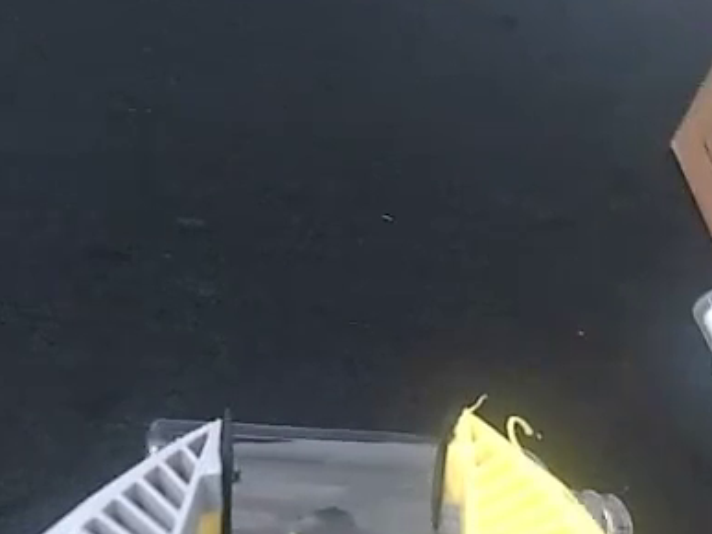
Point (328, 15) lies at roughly 39.4 cm from the camera.
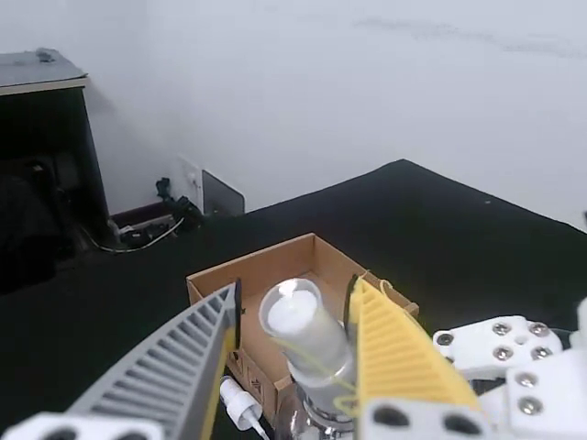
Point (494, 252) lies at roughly 54.9 cm from the camera.
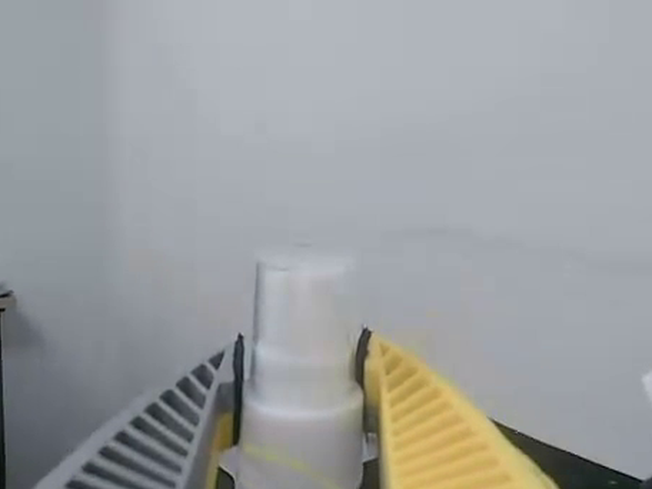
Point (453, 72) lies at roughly 68.4 cm from the camera.
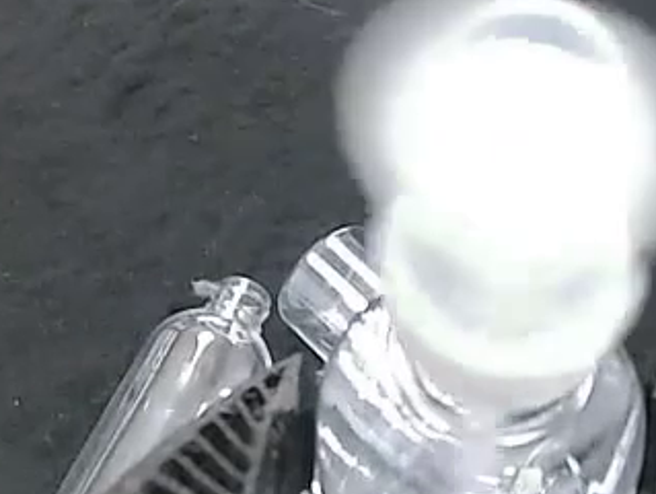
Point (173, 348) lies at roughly 27.5 cm from the camera.
